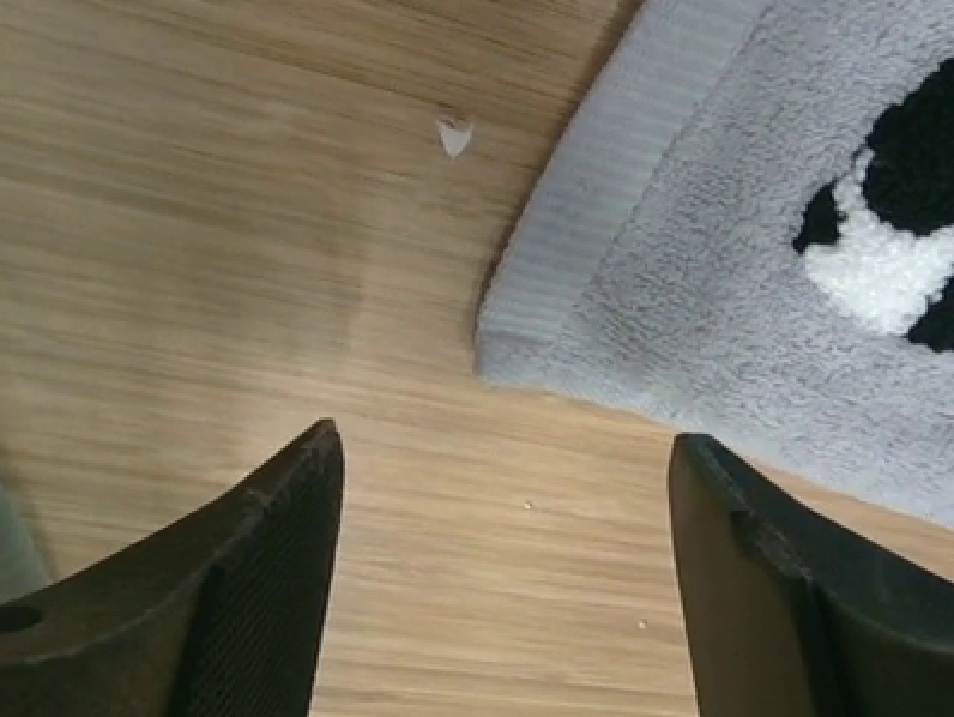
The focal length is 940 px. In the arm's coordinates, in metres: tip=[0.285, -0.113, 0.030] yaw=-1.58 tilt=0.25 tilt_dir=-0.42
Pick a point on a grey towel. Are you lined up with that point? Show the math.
Grey towel: pixel (912, 209)
Spot straight below the gripper: (502, 373)
Error right in the image ≈ 0.067 m
Error up in the image ≈ 0.030 m
Image right, in the arm's axes = (cos(yaw), sin(yaw)) = (cos(-1.58), sin(-1.58)) = (-0.009, -1.000)
Image up, in the arm's axes = (-sin(yaw), cos(yaw)) = (1.000, -0.009)
Move = error right × image right + error up × image up = 0.067 × (-0.009, -1.000) + 0.030 × (1.000, -0.009) = (0.029, -0.067) m
Goal = tip + move = (0.285, -0.113) + (0.029, -0.067) = (0.314, -0.180) m
Distance to move = √(0.029² + (-0.067)²) = 0.073 m
Lined up (within 0.02 m)? 0.073 ≥ 0.02, so no
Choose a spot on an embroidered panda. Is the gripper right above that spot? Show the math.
Embroidered panda: pixel (950, 240)
Spot straight below the gripper: (502, 373)
Error right in the image ≈ 0.076 m
Error up in the image ≈ 0.024 m
Image right, in the arm's axes = (cos(yaw), sin(yaw)) = (cos(-1.58), sin(-1.58)) = (-0.009, -1.000)
Image up, in the arm's axes = (-sin(yaw), cos(yaw)) = (1.000, -0.009)
Move = error right × image right + error up × image up = 0.076 × (-0.009, -1.000) + 0.024 × (1.000, -0.009) = (0.023, -0.076) m
Goal = tip + move = (0.285, -0.113) + (0.023, -0.076) = (0.308, -0.189) m
Distance to move = √(0.023² + (-0.076)²) = 0.079 m
Lined up (within 0.02 m)? 0.079 ≥ 0.02, so no
